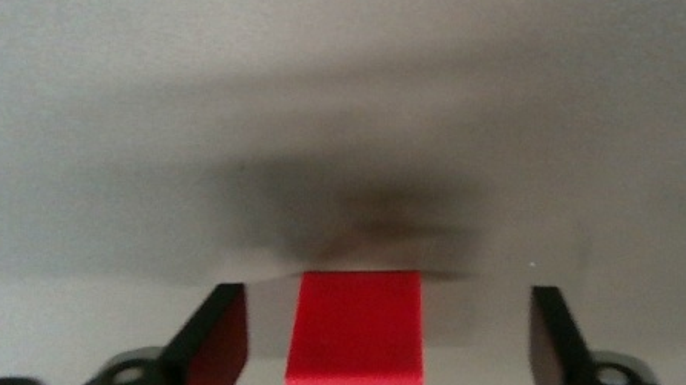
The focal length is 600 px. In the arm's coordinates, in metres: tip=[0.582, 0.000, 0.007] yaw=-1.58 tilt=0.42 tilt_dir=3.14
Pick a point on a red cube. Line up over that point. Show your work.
Red cube: pixel (356, 362)
Where the gripper would land: (387, 332)
Gap right in the image ≈ -0.006 m
Gap up in the image ≈ 0.010 m, ignoring height (the point only appears below the landing spot because of the viewpoint)
Image right, in the arm's axes = (cos(yaw), sin(yaw)) = (cos(-1.58), sin(-1.58)) = (-0.009, -1.000)
Image up, in the arm's axes = (-sin(yaw), cos(yaw)) = (1.000, -0.009)
Move = gap right · image right + gap up · image up = -0.006 · (-0.009, -1.000) + 0.010 · (1.000, -0.009) = (0.010, 0.006) m
Goal = tip + move = (0.582, 0.000) + (0.010, 0.006) = (0.592, 0.006) m
Length of the move = √(0.010² + 0.006²) = 0.012 m
Lined up to begin with (within 0.02 m)? 0.012 < 0.02, so yes
